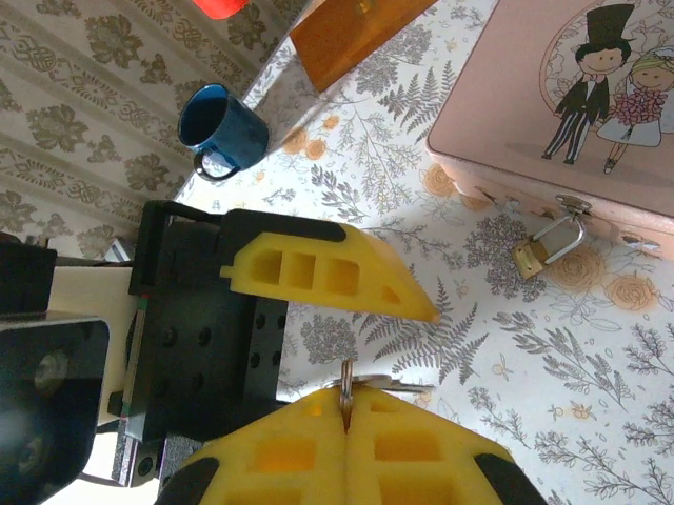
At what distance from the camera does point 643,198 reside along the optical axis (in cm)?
24.7

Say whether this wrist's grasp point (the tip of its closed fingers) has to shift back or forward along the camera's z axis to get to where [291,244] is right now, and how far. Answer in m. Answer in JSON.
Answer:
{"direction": "forward", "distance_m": 0.032}

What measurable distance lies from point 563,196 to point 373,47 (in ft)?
1.097

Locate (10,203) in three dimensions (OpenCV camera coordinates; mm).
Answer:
(-458, -67, 563)

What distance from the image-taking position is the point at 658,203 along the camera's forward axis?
242 mm

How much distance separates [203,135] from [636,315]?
20.40 inches

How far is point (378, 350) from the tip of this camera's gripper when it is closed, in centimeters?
31.3

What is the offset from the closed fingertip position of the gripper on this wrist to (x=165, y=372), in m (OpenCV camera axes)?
(-0.058, 0.004, 0.041)

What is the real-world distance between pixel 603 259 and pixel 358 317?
22.2 centimetres

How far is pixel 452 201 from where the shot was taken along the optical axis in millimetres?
403

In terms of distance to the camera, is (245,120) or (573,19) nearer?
(573,19)

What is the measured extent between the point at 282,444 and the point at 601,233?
0.325 meters

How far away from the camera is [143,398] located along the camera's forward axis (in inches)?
5.19

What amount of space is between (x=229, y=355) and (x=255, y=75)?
0.647 m

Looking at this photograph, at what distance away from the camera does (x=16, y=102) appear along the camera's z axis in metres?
0.511

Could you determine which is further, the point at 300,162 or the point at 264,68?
the point at 264,68

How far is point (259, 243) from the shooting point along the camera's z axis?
0.419 feet

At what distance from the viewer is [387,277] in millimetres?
119

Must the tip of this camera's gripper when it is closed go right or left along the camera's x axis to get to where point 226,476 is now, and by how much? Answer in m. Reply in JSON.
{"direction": "left", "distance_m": 0.018}

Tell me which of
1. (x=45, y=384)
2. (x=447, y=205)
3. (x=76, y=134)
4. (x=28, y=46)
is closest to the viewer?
(x=45, y=384)

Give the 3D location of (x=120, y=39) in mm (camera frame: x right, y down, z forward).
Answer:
(-295, -286, 547)

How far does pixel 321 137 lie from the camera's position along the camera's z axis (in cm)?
51.6

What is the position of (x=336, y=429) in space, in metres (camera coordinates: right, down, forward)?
(-0.001, 0.031, 0.071)

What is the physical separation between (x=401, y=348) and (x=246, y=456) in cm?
33.6

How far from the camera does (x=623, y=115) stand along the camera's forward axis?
26.6 centimetres

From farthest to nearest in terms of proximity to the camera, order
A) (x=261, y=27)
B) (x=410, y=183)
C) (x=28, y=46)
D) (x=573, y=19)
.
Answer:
(x=261, y=27) > (x=28, y=46) > (x=410, y=183) > (x=573, y=19)
